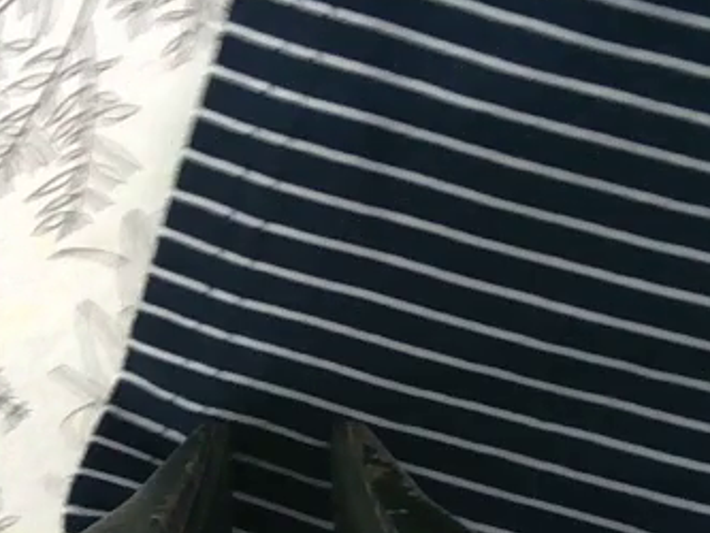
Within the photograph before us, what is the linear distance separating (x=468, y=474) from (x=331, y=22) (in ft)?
0.24

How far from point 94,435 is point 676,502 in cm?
9.6

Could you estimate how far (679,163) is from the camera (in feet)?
0.46

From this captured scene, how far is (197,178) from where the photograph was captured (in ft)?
0.48

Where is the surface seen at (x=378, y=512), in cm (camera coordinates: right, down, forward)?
(0.2, 2.8, 10.2)

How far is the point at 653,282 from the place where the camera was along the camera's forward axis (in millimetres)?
143

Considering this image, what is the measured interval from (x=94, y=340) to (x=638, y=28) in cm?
9.6

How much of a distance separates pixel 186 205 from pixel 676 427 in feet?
0.28

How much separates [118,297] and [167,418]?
0.02 meters

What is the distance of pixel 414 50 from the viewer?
0.14 meters

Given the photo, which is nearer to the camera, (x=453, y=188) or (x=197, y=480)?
(x=197, y=480)

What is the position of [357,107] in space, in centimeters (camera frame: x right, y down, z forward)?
(0.0, -2.4, 14.1)

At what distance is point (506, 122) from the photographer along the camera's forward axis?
140 millimetres

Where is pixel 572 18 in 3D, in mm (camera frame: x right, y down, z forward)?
(31, -35, 138)

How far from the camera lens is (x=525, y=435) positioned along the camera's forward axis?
0.15 meters

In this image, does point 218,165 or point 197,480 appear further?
point 218,165

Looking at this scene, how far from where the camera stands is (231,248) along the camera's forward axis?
0.15m

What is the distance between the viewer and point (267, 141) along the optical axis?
14.3 cm

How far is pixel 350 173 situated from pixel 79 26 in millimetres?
48

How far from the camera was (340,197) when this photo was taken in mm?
143
